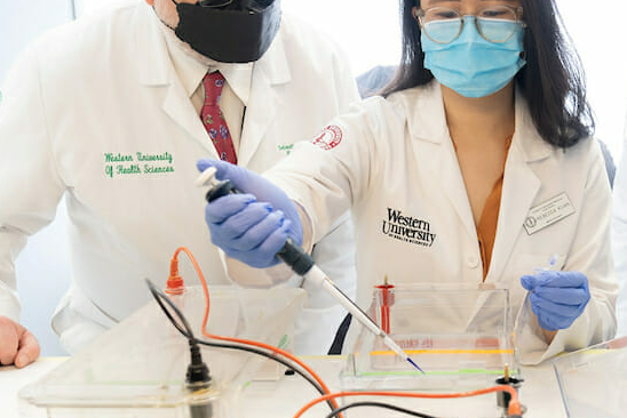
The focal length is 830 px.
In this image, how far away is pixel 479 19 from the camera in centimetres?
144

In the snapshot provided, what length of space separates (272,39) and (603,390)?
3.45 ft

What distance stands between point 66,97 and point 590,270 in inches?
44.4

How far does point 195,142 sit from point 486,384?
0.93 metres

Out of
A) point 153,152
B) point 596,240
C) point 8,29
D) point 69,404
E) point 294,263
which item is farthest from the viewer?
point 8,29

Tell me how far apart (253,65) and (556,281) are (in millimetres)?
896

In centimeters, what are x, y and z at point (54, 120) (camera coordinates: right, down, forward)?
(-52, -18, 185)

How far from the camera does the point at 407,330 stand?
1.40m

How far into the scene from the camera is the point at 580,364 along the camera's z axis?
1.22 meters

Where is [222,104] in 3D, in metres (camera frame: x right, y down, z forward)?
(-0.19, -0.22, 1.87)

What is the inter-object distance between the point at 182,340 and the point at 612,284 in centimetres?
81

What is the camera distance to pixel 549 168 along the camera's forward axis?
1549 mm

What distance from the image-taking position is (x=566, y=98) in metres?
1.54

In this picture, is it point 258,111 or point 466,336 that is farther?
point 258,111

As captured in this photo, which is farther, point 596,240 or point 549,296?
point 596,240

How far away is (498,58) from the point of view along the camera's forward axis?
1.45 meters

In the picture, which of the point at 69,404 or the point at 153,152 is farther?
the point at 153,152

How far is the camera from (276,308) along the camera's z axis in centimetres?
144

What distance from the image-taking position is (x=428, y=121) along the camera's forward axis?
5.30 ft

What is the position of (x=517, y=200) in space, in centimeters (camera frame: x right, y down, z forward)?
(39, -2, 154)

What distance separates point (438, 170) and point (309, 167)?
0.25m

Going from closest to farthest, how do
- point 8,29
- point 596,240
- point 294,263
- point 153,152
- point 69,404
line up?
point 69,404, point 294,263, point 596,240, point 153,152, point 8,29

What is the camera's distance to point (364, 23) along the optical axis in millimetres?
3565
